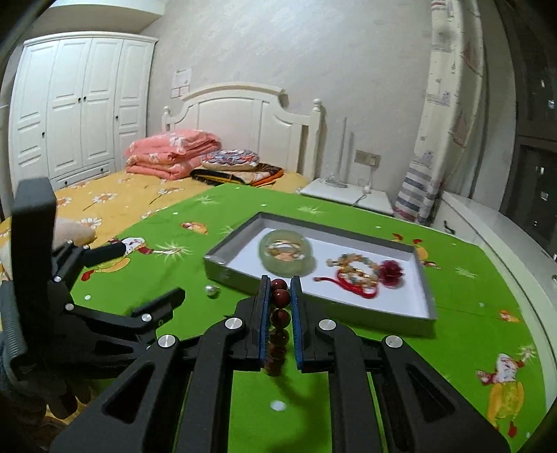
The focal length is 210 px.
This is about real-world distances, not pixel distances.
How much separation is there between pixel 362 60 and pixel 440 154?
90.2cm

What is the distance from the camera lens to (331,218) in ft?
1.58

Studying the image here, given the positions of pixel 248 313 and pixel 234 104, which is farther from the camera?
pixel 234 104

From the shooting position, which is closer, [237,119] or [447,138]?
[447,138]

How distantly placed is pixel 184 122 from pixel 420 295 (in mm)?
2139

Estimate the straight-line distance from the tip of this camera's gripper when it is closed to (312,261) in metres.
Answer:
0.20

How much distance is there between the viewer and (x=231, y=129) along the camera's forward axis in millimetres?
1576

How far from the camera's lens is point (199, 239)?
354 millimetres

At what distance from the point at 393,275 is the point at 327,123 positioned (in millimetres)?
1342

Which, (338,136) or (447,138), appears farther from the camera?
(338,136)

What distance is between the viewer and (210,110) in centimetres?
156.0

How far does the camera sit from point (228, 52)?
4.363ft

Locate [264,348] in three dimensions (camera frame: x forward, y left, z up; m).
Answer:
(0.065, 0.005, -0.040)

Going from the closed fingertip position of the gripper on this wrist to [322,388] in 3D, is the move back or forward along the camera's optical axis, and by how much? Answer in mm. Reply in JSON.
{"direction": "forward", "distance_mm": 23}

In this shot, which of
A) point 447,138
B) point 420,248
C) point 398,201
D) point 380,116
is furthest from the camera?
point 380,116

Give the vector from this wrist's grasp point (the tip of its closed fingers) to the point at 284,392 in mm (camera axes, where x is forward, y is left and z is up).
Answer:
(19, -3, -104)

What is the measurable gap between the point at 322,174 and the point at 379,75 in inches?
33.83

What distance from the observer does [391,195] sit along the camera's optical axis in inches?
53.72

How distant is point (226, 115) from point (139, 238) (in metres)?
1.54

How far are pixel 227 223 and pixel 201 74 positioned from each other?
1880 mm

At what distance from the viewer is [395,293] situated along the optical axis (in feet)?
0.86

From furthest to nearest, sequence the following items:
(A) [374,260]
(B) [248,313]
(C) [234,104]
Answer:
(C) [234,104], (A) [374,260], (B) [248,313]

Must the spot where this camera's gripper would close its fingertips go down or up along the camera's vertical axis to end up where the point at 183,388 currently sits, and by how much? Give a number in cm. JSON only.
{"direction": "down", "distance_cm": 1.7}

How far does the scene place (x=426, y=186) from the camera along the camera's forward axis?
925 millimetres

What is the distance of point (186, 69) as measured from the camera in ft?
4.98

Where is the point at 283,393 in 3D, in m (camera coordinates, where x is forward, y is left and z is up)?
(0.147, -0.003, -0.141)

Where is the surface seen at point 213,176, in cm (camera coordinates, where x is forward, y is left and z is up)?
(120.9, 39.4, 31.7)
